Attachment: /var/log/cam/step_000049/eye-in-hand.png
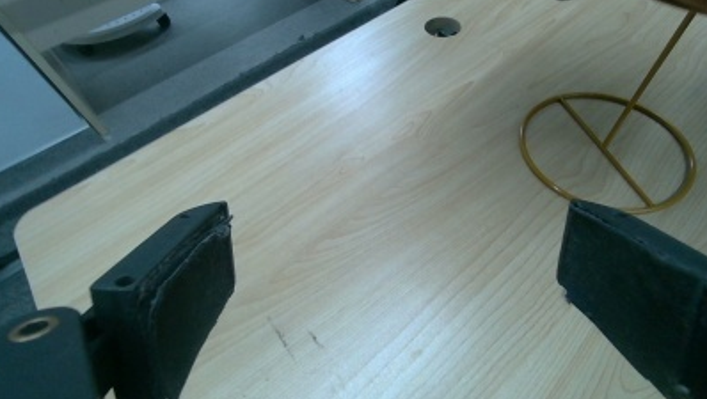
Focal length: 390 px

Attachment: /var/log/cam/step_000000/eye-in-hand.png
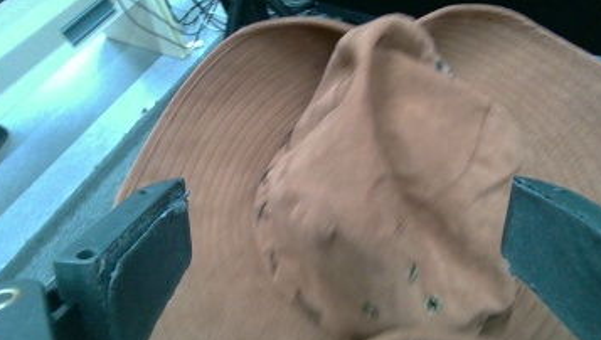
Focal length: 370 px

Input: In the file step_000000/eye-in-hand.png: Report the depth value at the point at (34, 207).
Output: 4.5 ft
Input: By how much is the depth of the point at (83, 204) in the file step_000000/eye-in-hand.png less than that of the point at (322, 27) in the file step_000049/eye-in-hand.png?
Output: 0.7 ft
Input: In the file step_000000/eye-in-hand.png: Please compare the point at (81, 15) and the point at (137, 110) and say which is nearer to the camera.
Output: The point at (81, 15)
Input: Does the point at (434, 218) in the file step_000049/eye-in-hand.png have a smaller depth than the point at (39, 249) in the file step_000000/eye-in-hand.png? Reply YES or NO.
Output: YES
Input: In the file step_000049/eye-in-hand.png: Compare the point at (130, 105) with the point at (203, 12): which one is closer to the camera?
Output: The point at (130, 105)
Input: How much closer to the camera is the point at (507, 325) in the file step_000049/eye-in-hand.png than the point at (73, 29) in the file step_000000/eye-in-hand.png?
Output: 3.0 ft
